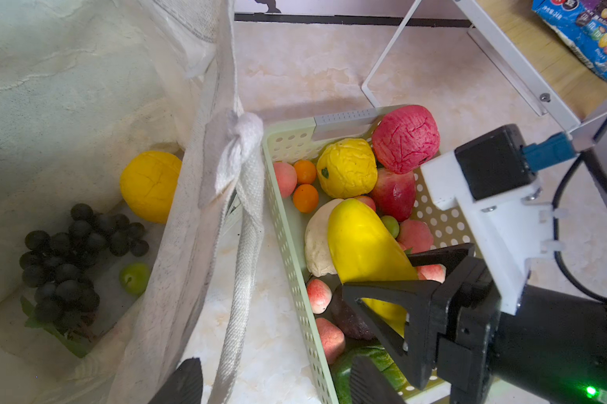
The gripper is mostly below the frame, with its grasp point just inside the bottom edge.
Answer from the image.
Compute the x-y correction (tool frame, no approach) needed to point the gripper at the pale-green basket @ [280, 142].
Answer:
Right by 0.011 m; up by 0.032 m
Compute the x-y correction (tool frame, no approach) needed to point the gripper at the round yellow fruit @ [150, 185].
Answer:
Left by 0.116 m; up by 0.005 m
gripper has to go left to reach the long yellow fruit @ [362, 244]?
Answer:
Nope
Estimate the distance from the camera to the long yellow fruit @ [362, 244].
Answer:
0.207 m
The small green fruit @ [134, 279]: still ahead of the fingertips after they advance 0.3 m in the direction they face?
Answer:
Nope
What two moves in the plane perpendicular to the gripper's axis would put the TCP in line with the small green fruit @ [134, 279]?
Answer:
Left by 0.141 m; down by 0.081 m
